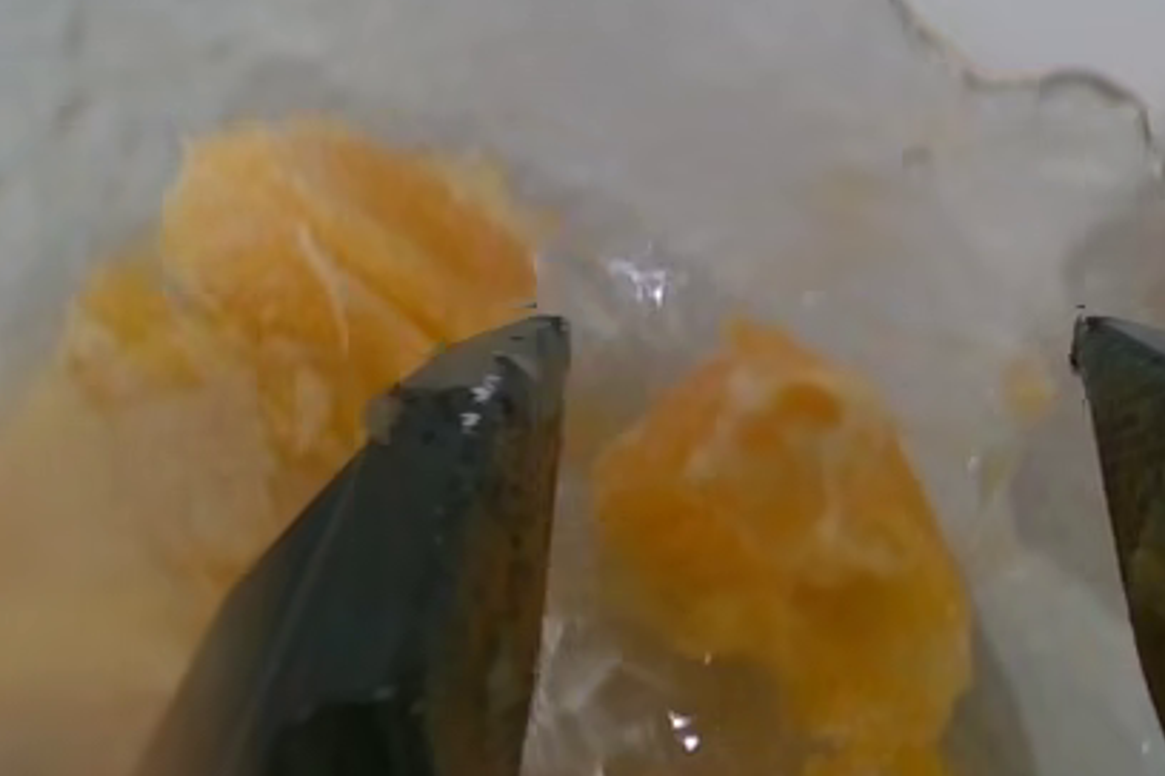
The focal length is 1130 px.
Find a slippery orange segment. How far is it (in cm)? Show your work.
Position in the image: (766, 520)
Edge pixels: (658, 404), (954, 701)
Size in the image = √((954 - 658)² + (701 - 404)²) = 419 px
Physical size ≈ 4.5 cm
Depth = focal length × physical size / size in the image = 1130 × 4.5 / 419 = 12.1 cm
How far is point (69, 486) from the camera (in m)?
0.102
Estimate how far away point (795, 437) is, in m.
0.122
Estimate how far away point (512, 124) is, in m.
0.140
